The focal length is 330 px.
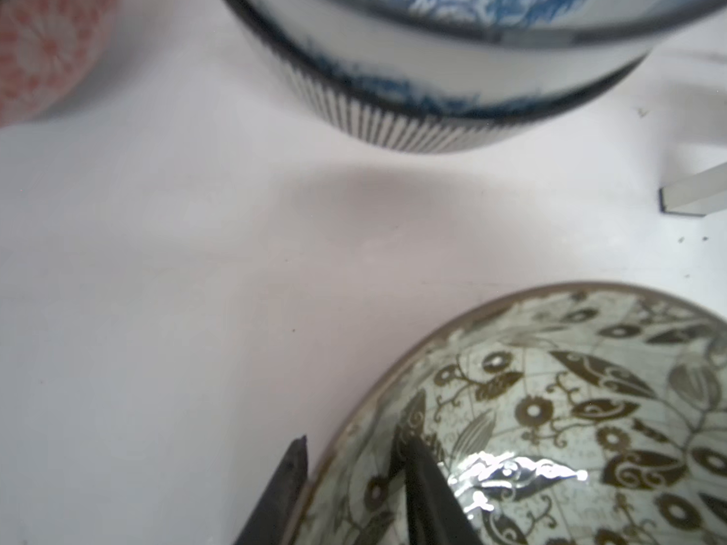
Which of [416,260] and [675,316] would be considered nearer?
[675,316]

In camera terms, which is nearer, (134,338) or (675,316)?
(675,316)

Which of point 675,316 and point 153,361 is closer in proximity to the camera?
point 675,316

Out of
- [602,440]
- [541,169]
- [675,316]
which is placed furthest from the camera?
[541,169]

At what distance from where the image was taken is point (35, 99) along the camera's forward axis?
0.081 m

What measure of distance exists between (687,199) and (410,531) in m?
0.144

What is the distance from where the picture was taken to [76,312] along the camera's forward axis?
0.098 metres

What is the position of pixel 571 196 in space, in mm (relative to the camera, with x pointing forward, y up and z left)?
(125, 27, -77)

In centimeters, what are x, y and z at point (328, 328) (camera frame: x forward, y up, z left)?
(10.8, -1.7, 1.1)

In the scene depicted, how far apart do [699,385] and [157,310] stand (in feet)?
0.476

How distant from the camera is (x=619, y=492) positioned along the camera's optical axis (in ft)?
0.316

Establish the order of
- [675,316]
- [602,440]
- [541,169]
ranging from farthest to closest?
[541,169] → [602,440] → [675,316]

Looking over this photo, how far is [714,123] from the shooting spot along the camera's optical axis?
0.139 metres

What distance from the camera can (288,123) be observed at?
0.112 meters

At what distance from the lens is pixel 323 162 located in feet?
0.367

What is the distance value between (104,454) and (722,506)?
0.548 ft

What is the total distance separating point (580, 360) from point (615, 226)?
2.53 inches

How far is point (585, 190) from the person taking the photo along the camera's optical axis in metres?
0.126

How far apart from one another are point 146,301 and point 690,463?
0.157 m

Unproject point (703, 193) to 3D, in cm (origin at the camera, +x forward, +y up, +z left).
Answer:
(12.0, 2.6, -12.1)

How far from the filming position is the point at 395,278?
0.368 feet

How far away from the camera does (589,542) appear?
9.8cm

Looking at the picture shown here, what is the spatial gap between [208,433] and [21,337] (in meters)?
0.060
